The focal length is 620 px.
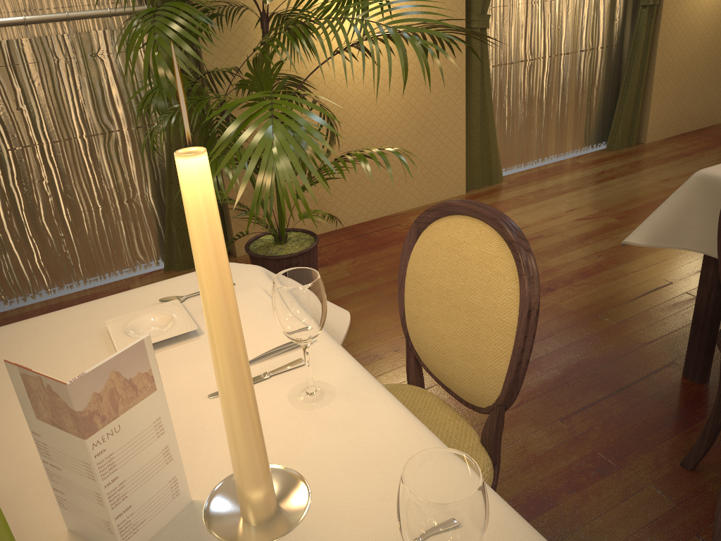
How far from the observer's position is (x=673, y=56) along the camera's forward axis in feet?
15.9

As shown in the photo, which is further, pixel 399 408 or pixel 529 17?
pixel 529 17

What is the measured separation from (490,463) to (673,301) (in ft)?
5.99

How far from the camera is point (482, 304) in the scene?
1.28m

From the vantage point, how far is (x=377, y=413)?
1.02 m

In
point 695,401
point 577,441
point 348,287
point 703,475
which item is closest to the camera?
point 703,475

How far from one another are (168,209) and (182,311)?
7.01ft

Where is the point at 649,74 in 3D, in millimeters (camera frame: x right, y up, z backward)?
(2247, 1524, -4854)

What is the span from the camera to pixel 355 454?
3.08 ft

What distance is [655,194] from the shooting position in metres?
3.99

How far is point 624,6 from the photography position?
4.67m

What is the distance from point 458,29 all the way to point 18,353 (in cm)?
216

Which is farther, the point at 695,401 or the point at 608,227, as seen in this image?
the point at 608,227

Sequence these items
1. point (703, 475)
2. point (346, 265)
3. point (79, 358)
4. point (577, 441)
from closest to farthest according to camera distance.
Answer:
point (79, 358) → point (703, 475) → point (577, 441) → point (346, 265)

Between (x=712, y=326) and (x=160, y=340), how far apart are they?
6.03 feet

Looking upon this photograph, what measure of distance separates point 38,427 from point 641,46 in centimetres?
501

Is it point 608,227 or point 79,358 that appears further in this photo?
point 608,227

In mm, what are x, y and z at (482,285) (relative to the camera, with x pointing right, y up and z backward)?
(250, -31, -1280)

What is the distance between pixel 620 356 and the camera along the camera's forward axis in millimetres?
2417

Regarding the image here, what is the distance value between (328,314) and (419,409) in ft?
1.22

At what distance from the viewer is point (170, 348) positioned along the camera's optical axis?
49.4 inches

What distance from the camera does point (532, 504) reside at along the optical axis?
1791mm

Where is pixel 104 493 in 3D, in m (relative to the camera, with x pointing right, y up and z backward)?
(-0.31, -0.27, -0.75)
